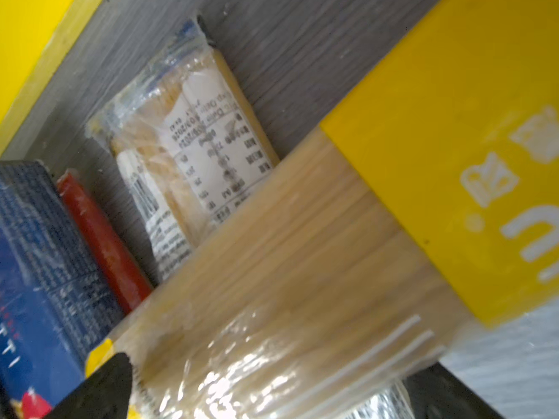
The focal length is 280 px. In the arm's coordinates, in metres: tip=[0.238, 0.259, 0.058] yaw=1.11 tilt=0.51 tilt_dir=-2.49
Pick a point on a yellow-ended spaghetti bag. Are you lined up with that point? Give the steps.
Yellow-ended spaghetti bag: at (323, 277)
Going straight down, the gripper lands at: (269, 366)
Error right in the image ≈ 0.016 m
Error up in the image ≈ 0.035 m
Image right, in the arm's axes = (cos(yaw), sin(yaw)) = (cos(1.11), sin(1.11)) = (0.445, 0.896)
Image up, in the arm's axes = (-sin(yaw), cos(yaw)) = (-0.896, 0.445)
Move = error right * image right + error up * image up = 0.016 * (0.445, 0.896) + 0.035 * (-0.896, 0.445) = (-0.024, 0.030) m
Target = tip + move = (0.238, 0.259) + (-0.024, 0.030) = (0.214, 0.289) m
Distance to move = sqrt((-0.024)^2 + 0.030^2) = 0.038 m
Lined up (within 0.02 m)? 0.038 >= 0.02, so no
